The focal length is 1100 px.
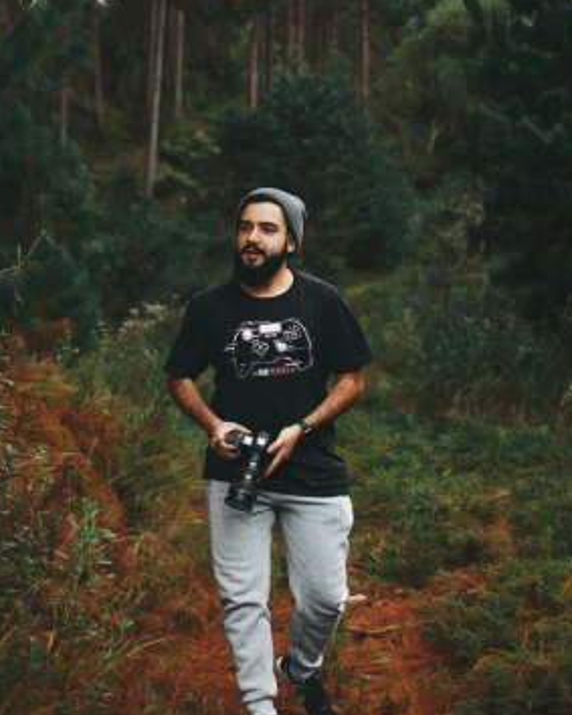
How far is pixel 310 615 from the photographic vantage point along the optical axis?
4442 mm

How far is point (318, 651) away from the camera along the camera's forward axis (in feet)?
15.0

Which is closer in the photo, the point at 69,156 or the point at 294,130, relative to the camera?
the point at 69,156

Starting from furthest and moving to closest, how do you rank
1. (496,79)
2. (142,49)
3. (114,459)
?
1. (142,49)
2. (496,79)
3. (114,459)

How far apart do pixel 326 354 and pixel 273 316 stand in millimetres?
265

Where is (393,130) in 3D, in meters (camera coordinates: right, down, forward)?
(3.30, -6.99, 33.44)

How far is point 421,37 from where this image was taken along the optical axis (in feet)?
107

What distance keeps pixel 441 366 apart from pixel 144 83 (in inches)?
999

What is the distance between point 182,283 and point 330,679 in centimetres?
1350

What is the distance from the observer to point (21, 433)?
584cm

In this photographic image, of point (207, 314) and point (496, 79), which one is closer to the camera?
point (207, 314)

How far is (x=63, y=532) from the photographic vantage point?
16.2 feet

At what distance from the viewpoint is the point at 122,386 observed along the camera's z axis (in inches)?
337

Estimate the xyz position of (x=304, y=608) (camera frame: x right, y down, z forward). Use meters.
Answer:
(0.07, 0.97, 4.44)

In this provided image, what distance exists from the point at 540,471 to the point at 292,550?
376cm

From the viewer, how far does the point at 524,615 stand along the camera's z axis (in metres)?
5.24

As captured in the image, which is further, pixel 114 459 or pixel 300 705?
pixel 114 459

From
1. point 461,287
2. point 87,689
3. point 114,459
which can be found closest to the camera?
point 87,689

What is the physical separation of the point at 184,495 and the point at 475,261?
11.7m

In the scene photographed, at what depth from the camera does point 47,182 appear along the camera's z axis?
9805mm

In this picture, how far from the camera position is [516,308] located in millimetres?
11398

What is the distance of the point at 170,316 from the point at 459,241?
680 centimetres

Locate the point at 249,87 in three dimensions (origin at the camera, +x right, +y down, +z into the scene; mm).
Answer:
(-1050, -7792, 31237)
